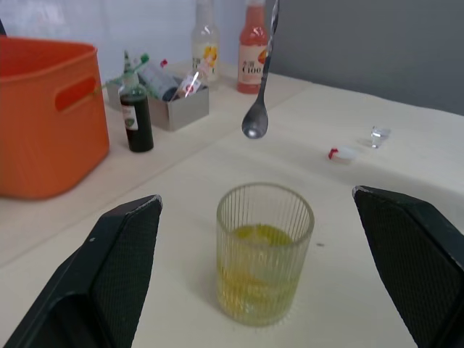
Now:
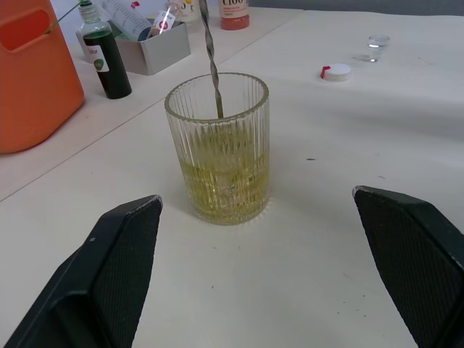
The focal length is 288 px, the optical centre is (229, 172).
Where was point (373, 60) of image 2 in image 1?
[374, 146]
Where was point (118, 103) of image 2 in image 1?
[140, 157]
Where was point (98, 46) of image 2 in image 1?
[133, 107]
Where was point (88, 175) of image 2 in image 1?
hidden
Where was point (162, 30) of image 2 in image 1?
[188, 93]
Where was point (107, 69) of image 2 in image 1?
[136, 128]
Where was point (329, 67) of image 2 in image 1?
[337, 151]
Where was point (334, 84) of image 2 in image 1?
[341, 166]
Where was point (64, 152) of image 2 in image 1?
[88, 205]
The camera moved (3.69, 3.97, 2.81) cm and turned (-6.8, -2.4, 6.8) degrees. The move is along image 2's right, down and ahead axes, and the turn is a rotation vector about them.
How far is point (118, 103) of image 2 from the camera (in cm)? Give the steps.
Match in image 1: (140, 157)
Lens distortion: small
With the camera's turn undone = (140, 157) rotated by (6.8, 2.4, -6.8) degrees = (149, 133)
Disparity in x = 149 - 118 = 31 px
Pixels from centre = 149 - 229 = -80 px
Depth = (focal length * move right - pixels from centre * move ahead) / disparity = (288 * 3.69 - (-80) * 2.81) / 31 = (1062.72 - (-224.8)) / 31 = 1287.52 / 31 = 41.5 cm
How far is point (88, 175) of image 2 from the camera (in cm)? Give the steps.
Match in image 1: hidden, so can't triangulate
Estimated depth ≈ 29.1 cm
